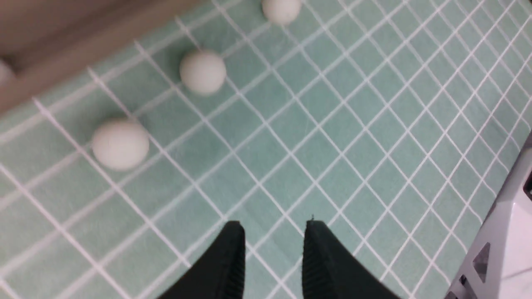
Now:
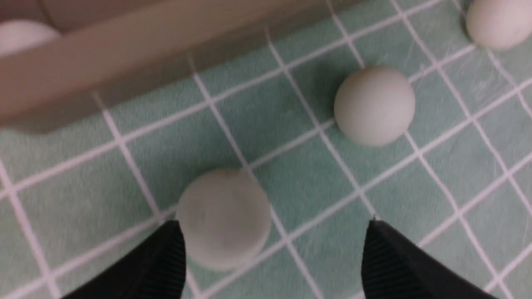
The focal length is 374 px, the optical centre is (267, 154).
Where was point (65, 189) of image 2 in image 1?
[20, 143]
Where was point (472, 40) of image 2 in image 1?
[267, 19]
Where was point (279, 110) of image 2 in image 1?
[146, 79]
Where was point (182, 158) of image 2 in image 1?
[89, 116]
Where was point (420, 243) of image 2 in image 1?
[244, 144]
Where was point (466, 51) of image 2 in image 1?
[265, 26]
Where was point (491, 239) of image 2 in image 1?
[287, 136]
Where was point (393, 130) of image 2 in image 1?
[214, 81]
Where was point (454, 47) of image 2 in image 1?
[257, 24]
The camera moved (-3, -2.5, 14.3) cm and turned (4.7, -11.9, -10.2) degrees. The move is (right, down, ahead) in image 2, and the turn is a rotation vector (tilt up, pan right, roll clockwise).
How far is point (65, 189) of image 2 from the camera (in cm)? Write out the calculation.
Same point in image 1: (20, 143)
Lens distortion: small
With the camera's turn undone = (20, 143) rotated by (-4.7, 11.9, 10.2) degrees = (122, 141)
Shift in x = 122 − 65 = 57 px
Pixels from centre = 122 − 267 = -145 px
Depth = (focal length × move right − pixels from centre × move ahead) / shift = (374 × (-3) − (-145) × 14.3) / 57 = (-1122 − (-2073.5)) / 57 = 951.5 / 57 = 16.7 cm
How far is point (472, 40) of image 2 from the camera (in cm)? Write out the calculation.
Same point in image 1: (267, 19)
Lens distortion: small
With the camera's turn undone = (267, 19) rotated by (-4.7, 11.9, 10.2) degrees = (366, 58)
Shift in x = 366 − 472 = -106 px
Pixels from centre = 366 − 267 = 99 px
Depth = (focal length × move right − pixels from centre × move ahead) / shift = (374 × (-3) − 99 × 14.3) / (-106) = (-1122 − 1415.7) / (-106) = -2537.7 / (-106) = 23.9 cm
